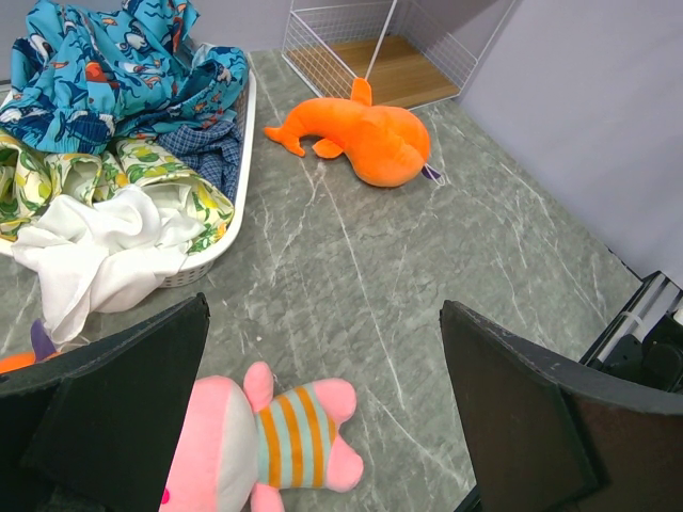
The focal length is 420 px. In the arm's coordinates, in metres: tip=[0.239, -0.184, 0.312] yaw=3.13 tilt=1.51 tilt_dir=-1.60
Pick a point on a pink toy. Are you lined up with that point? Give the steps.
Pink toy: pixel (248, 443)
Spot straight below the gripper: (250, 442)
Offset right in the image ≈ -0.002 m
Offset up in the image ≈ -0.001 m
Image right, in the arm's axes = (cos(yaw), sin(yaw)) = (cos(3.13), sin(3.13)) = (-1.000, 0.012)
Image up, in the arm's axes = (-sin(yaw), cos(yaw)) = (-0.012, -1.000)
Move = offset right × image right + offset up × image up = -0.002 × (-1.000, 0.012) + (-0.001) × (-0.012, -1.000) = (0.002, 0.001) m
New position = tip + move = (0.239, -0.184) + (0.002, 0.001) = (0.241, -0.183) m
Distance to move = √(0.002² + 0.001²) = 0.002 m
Lined up (within 0.02 m)? 0.002 < 0.02, so yes
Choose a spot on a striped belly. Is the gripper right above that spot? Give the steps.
Striped belly: pixel (297, 432)
Spot straight below the gripper: (250, 442)
Offset right in the image ≈ 0.038 m
Offset up in the image ≈ 0.012 m
Image right, in the arm's axes = (cos(yaw), sin(yaw)) = (cos(3.13), sin(3.13)) = (-1.000, 0.012)
Image up, in the arm's axes = (-sin(yaw), cos(yaw)) = (-0.012, -1.000)
Move = offset right × image right + offset up × image up = 0.038 × (-1.000, 0.012) + 0.012 × (-0.012, -1.000) = (-0.038, -0.012) m
New position = tip + move = (0.239, -0.184) + (-0.038, -0.012) = (0.201, -0.196) m
Distance to move = √((-0.038)² + (-0.012)²) = 0.040 m
Lined up (within 0.02 m)? 0.040 ≥ 0.02, so no
